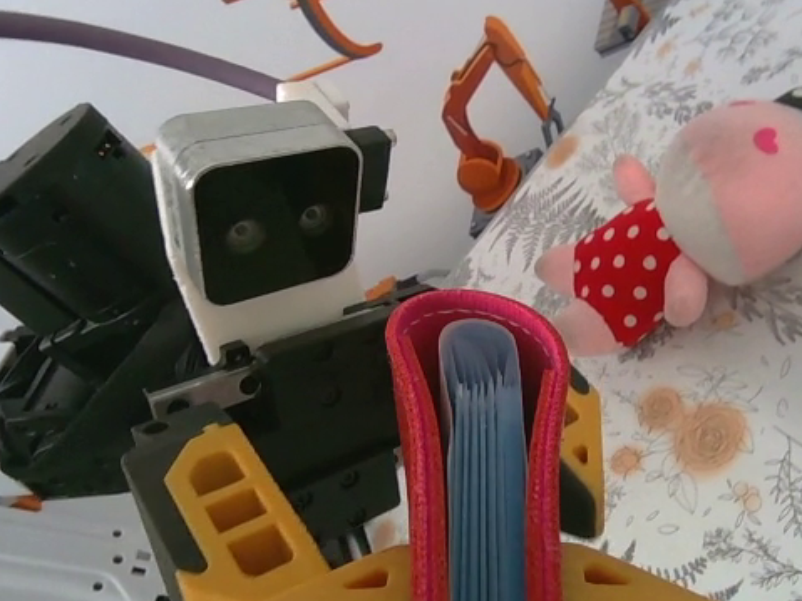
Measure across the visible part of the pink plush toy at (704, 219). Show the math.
Actual size ~ 9.1 cm
Endpoints: (663, 156), (745, 282)
Apparent size = sqrt((745 - 663)**2 + (282 - 156)**2) = 150 px
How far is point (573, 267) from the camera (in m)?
0.449
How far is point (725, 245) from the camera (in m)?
0.365
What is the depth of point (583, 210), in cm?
57.8
